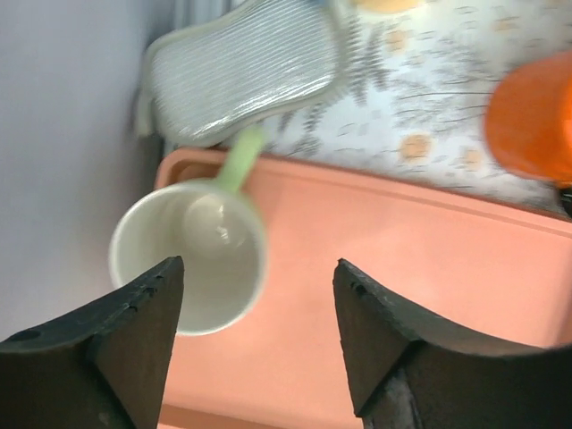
Along the viewing axis, the point at column 424, row 178 lies beyond the point at column 108, row 225 by 5.2 cm.
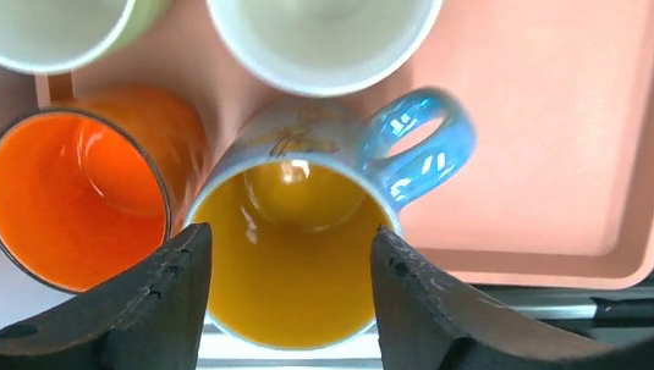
Along the viewing axis, the point at column 509, row 65 lies beyond the point at column 77, row 23 by 6.4 cm.
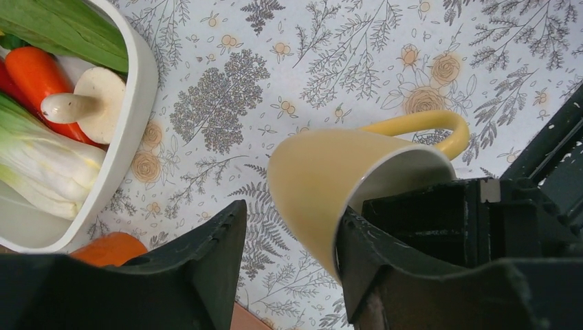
Along the viewing axis, the point at column 181, row 60 lies beyond the point at column 441, row 257 by 19.3 cm.
